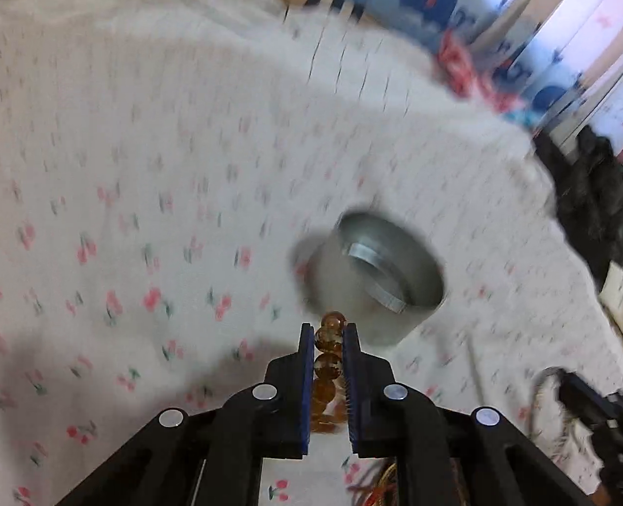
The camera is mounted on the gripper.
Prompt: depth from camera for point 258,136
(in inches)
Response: Roughly 11.4 in from the viewpoint.

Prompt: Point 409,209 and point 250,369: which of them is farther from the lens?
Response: The more distant is point 409,209.

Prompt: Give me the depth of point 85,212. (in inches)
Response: 6.2 in, roughly.

